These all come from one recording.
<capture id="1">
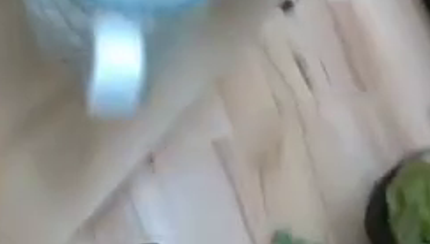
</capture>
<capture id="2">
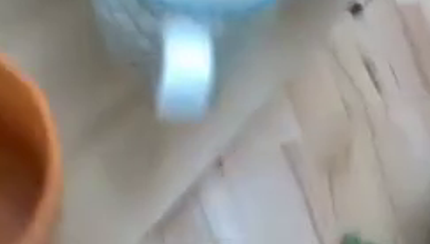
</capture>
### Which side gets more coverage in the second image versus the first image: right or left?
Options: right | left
left

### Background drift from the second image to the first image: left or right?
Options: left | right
left

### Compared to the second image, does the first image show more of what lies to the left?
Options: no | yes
no

